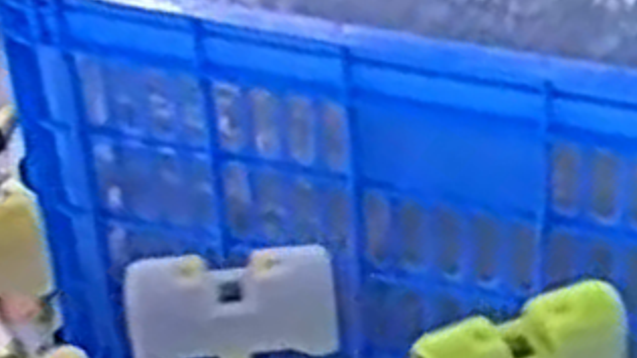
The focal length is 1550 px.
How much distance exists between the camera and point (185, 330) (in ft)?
1.89

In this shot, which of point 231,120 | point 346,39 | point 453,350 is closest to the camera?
point 453,350

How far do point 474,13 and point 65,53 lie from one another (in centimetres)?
20.4

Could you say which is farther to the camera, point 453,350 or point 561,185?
point 561,185

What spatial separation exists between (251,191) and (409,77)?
0.431 feet

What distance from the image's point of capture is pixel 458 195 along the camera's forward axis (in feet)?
2.45

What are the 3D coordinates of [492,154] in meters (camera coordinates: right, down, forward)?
(0.081, -0.011, 0.720)

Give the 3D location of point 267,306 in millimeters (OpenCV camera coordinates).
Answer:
(-19, 47, 575)

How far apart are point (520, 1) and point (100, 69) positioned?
21.3 cm

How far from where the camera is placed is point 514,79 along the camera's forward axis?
0.68 metres

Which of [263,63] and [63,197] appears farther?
[63,197]

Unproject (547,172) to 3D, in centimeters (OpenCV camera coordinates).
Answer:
(10.5, -0.3, 70.8)

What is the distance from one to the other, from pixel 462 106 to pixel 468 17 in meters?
0.05

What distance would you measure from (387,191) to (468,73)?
100mm

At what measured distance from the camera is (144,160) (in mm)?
804

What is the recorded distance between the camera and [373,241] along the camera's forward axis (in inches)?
30.98

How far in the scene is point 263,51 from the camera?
0.72 meters

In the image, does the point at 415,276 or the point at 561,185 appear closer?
the point at 561,185

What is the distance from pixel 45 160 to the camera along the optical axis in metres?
0.81

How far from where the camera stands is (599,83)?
667 millimetres

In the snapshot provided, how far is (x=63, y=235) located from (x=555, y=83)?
297 mm

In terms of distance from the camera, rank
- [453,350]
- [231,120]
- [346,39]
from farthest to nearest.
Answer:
[231,120], [346,39], [453,350]

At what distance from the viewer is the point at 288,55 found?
0.72m
